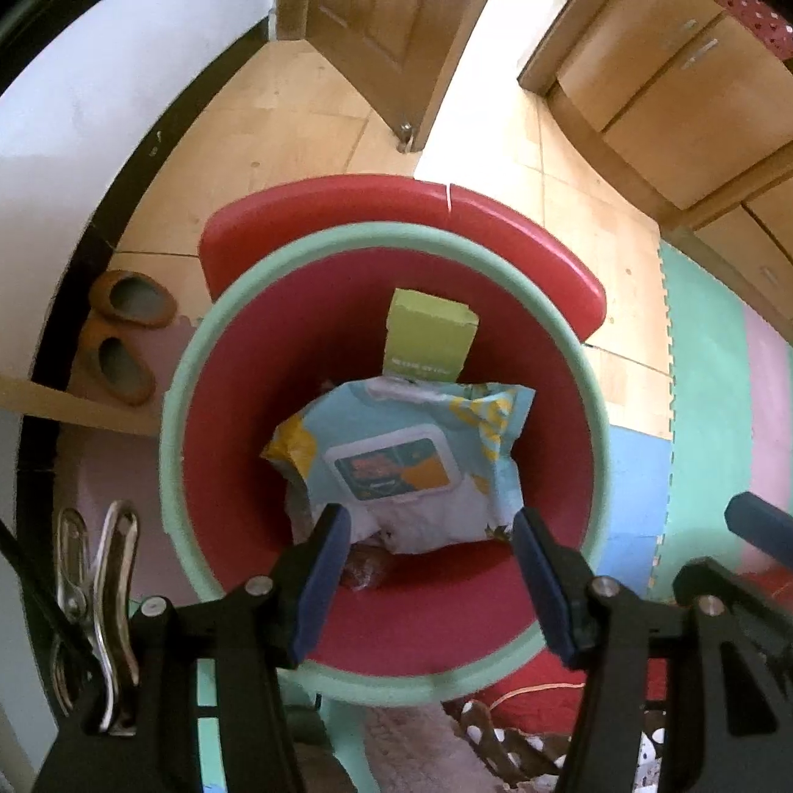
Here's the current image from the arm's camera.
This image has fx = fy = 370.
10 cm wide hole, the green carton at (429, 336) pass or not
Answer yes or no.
yes

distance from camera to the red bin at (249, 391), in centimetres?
About 22.4 cm.

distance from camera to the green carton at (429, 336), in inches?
Approximately 8.9 in.

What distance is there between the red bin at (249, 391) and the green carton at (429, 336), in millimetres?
That's roughly 122 mm.

